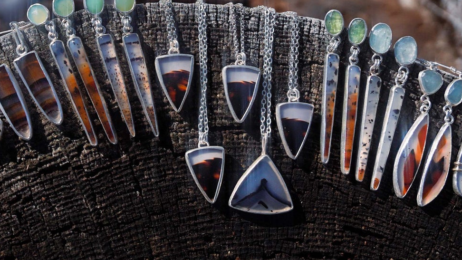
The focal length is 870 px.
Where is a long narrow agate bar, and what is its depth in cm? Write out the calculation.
Position in the image: (72, 88)
Opposite edges: (54, 40), (94, 145)
Size in the image = sqrt((94 - 54)^2 + (145 - 40)^2) = 112 px
Physical size: about 4.7 cm
Distance = focal length * physical size / size in the image = 870 * 4.7 / 112 = 36.5 cm
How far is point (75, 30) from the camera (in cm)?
37.1
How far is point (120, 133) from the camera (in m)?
0.37
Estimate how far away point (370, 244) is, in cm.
37.7
